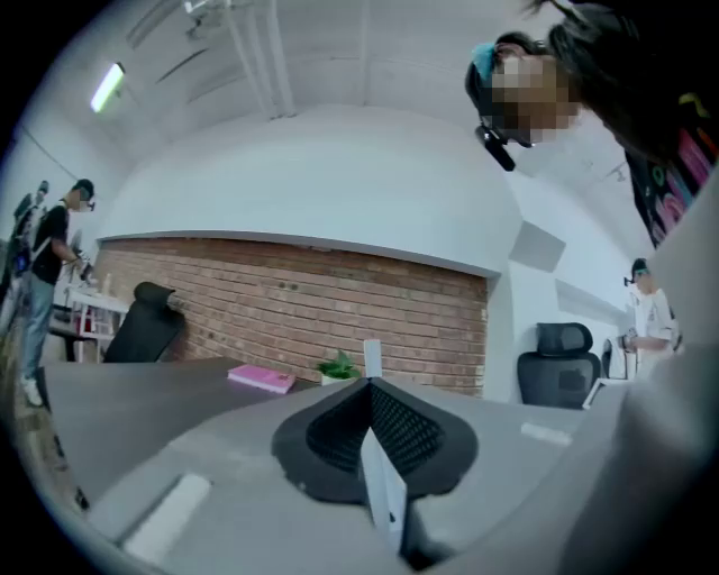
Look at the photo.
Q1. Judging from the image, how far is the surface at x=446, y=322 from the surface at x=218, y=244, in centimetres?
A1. Close to 147.8 cm.

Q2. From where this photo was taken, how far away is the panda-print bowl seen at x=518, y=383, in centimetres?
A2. There isn't a panda-print bowl in this view.

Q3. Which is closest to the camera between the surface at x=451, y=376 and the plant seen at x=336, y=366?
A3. It looks like the plant seen at x=336, y=366 is nearer.

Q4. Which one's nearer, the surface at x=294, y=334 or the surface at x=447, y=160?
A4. It looks like the surface at x=294, y=334 is nearer.

